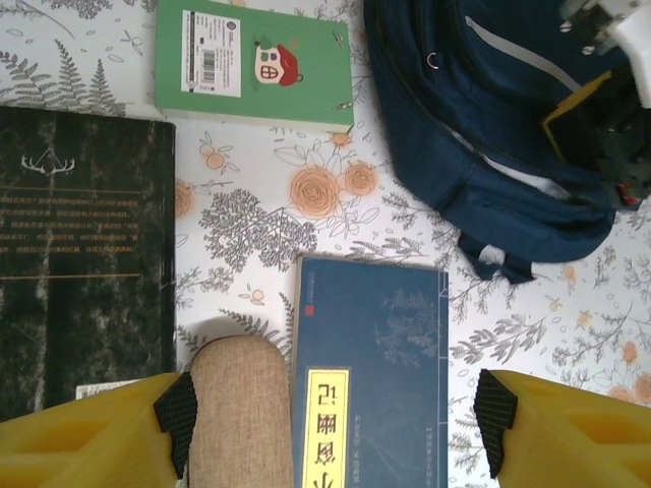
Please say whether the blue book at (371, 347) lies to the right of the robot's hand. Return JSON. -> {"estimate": true}
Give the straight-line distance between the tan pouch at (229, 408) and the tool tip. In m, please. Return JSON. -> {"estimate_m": 0.170}
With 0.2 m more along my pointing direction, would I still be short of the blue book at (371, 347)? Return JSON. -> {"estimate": false}
